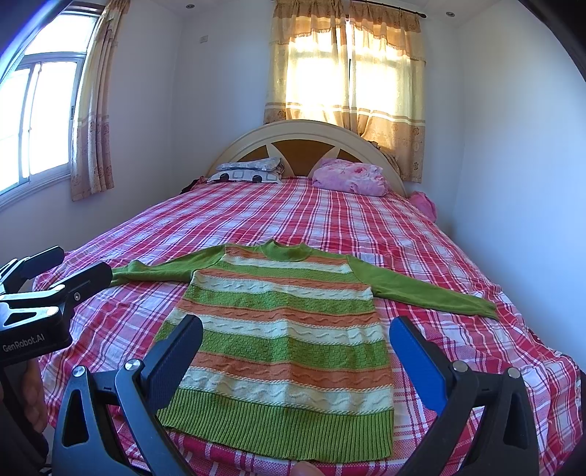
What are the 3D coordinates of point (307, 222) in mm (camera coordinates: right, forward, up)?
(51, 890, 117)

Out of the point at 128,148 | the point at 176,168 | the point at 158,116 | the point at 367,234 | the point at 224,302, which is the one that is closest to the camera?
the point at 224,302

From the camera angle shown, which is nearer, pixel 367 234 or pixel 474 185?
pixel 367 234

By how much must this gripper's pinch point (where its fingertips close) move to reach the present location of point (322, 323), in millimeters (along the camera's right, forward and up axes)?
(48, 252, -89)

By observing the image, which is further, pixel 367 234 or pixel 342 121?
pixel 342 121

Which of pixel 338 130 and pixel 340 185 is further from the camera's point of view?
pixel 338 130

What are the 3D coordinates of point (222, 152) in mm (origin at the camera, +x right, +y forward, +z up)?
(-706, 1962, 972)

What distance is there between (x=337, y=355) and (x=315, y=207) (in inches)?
33.52

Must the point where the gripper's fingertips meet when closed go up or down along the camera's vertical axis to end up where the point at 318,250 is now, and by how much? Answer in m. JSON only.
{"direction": "up", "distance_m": 0.041}

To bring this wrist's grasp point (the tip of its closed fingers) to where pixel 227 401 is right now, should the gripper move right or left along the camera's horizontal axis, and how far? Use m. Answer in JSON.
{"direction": "left", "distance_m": 0.094}

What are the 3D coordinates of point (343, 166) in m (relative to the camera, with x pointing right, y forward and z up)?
(0.376, 1.613, 0.662)

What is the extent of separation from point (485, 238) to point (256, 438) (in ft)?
6.562

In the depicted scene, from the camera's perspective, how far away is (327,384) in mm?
282

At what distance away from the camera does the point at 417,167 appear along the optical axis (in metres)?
1.710

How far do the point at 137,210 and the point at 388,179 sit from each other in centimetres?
222.9

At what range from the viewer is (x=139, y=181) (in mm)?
1586

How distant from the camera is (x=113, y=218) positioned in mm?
1350

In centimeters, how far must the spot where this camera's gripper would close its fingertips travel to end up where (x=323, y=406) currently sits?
21.5

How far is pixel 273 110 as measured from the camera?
67.31 inches

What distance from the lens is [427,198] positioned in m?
1.657

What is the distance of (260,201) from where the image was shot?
1.133m

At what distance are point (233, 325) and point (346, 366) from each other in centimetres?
20.4

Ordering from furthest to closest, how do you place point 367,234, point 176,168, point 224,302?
point 176,168
point 367,234
point 224,302

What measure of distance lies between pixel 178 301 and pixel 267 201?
82.6 centimetres

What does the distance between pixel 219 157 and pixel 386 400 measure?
2.206 metres

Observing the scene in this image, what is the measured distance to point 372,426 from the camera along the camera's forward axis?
0.216m

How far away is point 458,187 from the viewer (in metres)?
1.739
